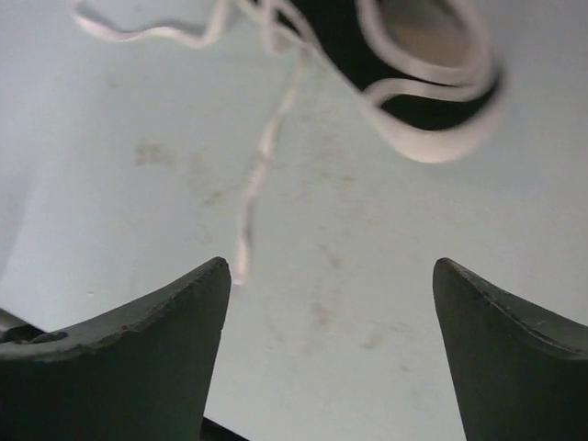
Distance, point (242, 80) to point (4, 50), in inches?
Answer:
~8.6 inches
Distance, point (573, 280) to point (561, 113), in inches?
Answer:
~4.0 inches
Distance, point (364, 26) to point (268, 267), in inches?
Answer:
~6.5 inches
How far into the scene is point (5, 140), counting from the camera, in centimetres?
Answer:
~35.2 centimetres
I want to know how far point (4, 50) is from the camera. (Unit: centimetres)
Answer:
~35.4 centimetres
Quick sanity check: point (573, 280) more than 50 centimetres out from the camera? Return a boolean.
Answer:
false
